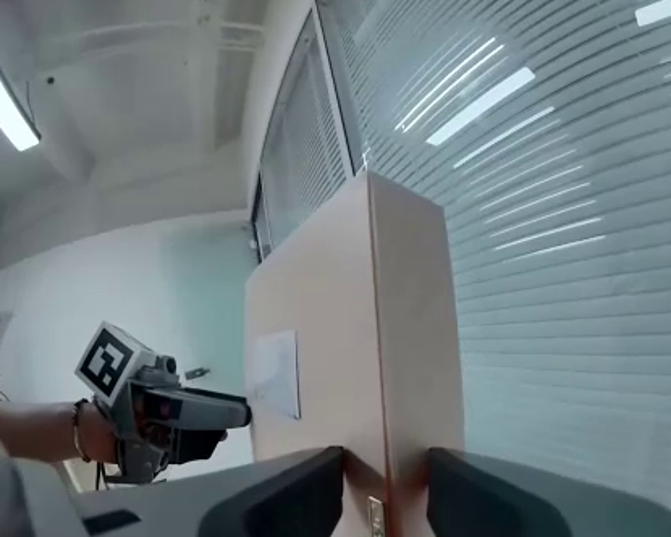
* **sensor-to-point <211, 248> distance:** 2403 millimeters
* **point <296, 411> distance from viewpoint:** 122 millimeters
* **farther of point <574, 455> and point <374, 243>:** point <574, 455>
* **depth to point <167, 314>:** 2077 millimeters
